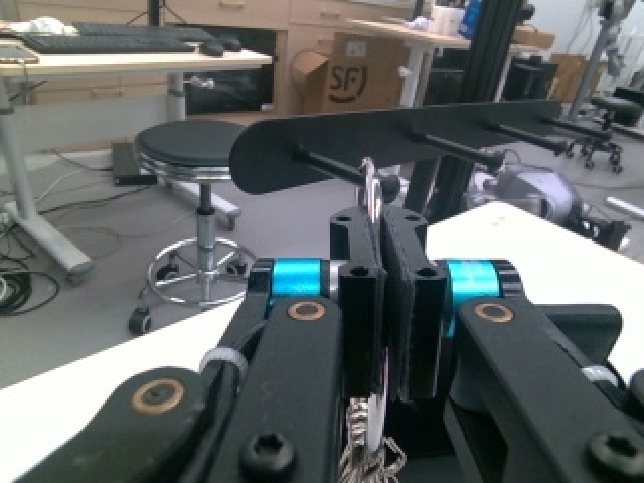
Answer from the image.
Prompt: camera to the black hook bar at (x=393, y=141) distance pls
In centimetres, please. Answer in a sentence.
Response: It's roughly 18cm from the lens.

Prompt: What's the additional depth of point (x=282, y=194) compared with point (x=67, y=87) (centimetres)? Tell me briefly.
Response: 58cm, approximately.

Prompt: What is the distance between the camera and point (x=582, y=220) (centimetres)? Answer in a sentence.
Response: That's 179cm.

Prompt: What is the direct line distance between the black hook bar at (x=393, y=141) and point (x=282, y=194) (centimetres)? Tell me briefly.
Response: Just about 189cm.

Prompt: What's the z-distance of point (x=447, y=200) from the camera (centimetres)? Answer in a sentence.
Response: It's about 136cm away.

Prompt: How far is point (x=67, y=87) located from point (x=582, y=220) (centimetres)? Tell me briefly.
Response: Close to 201cm.

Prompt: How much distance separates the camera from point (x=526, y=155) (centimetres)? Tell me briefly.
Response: 301cm or so.

